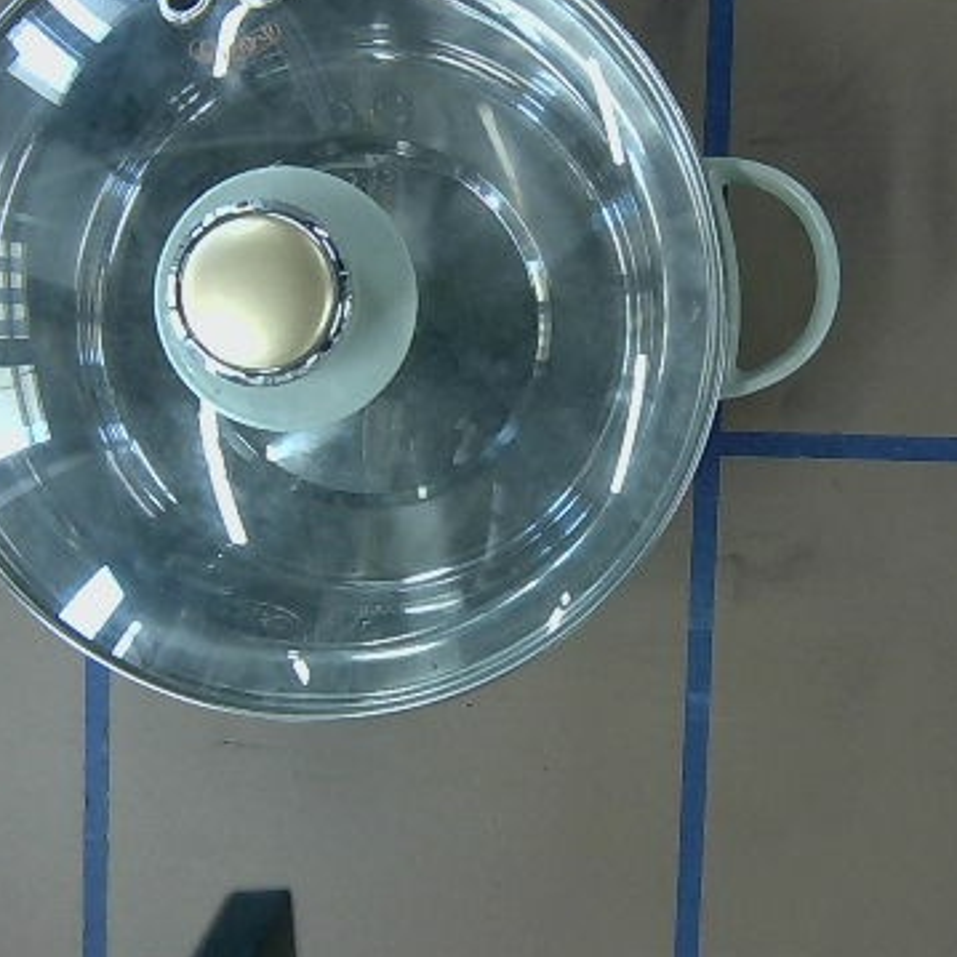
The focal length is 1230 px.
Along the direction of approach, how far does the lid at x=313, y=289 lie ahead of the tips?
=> approximately 145 mm
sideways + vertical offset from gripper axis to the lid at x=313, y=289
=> 75 mm to the left and 85 mm up
